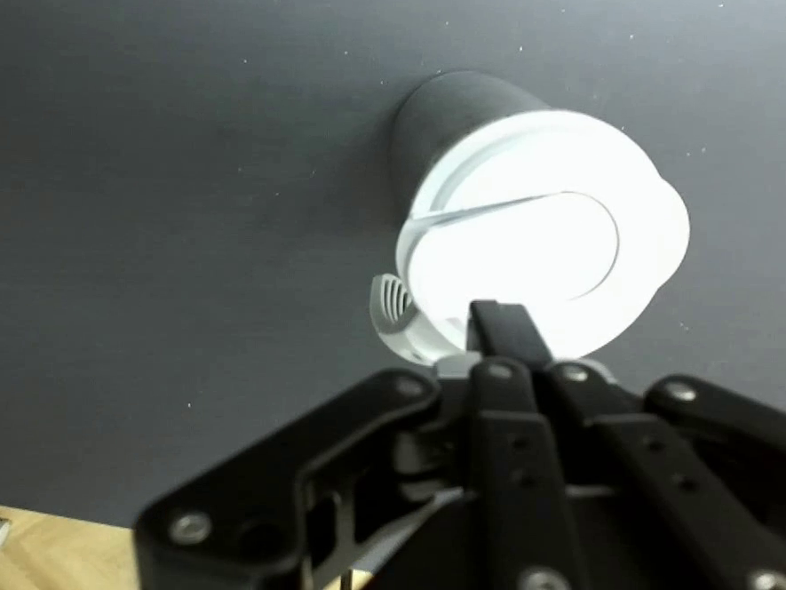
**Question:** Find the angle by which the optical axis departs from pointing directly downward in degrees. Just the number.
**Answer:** 21

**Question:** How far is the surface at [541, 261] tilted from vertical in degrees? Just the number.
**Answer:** 83

